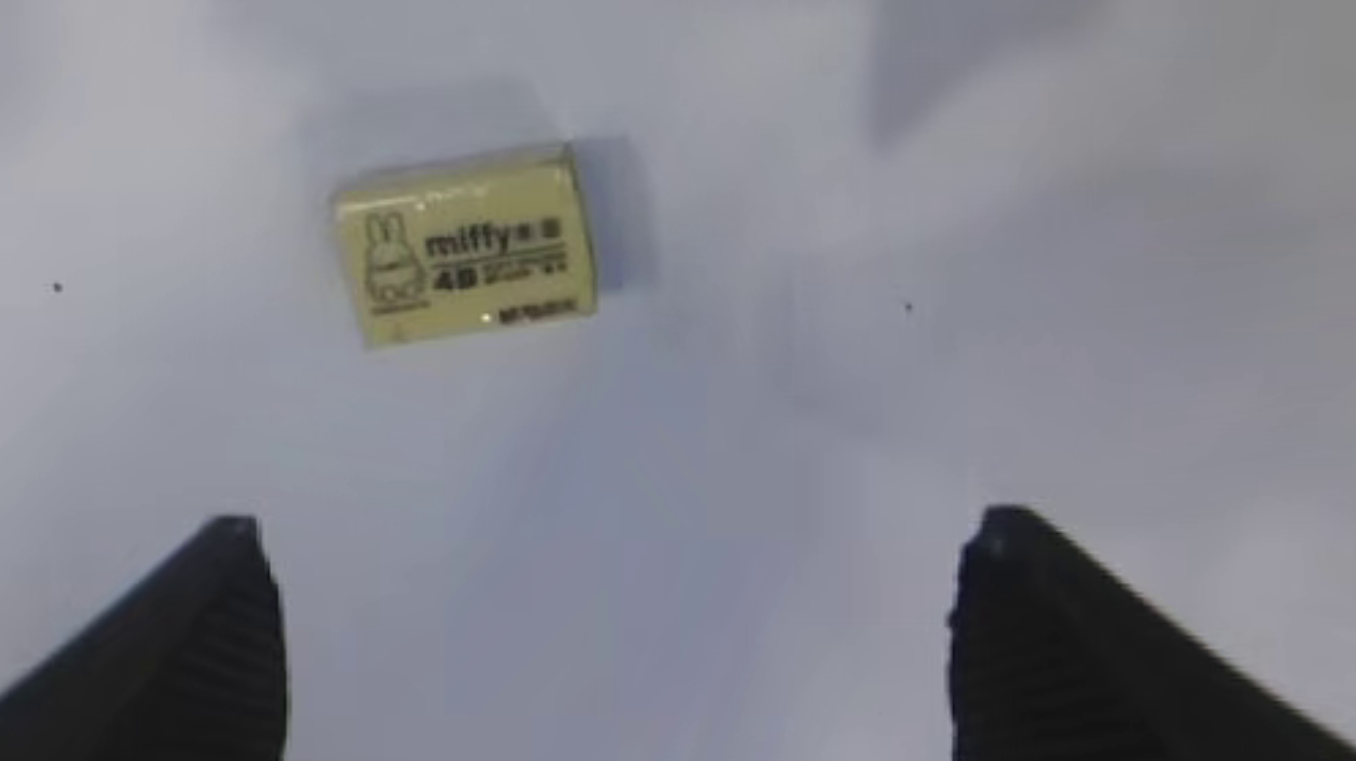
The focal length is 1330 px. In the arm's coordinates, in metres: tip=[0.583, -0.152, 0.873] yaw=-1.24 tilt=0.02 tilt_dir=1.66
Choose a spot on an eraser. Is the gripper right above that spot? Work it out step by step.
Eraser: at (467, 246)
Where the gripper would land: (613, 237)
Error right in the picture: about -0.019 m
Error up in the picture: about 0.003 m
Picture right, in the arm's axes = (cos(yaw), sin(yaw)) = (cos(-1.24), sin(-1.24)) = (0.325, -0.946)
Picture up, in the arm's axes = (-sin(yaw), cos(yaw)) = (0.946, 0.325)
Move = error right * picture right + error up * picture up = -0.019 * (0.325, -0.946) + 0.003 * (0.946, 0.325) = (-0.003, 0.019) m
New position = tip + move = (0.583, -0.152) + (-0.003, 0.019) = (0.580, -0.133) m
Length of the move = sqrt((-0.003)^2 + 0.019^2) = 0.019 m
Lined up (within 0.02 m)? 0.019 < 0.02, so yes
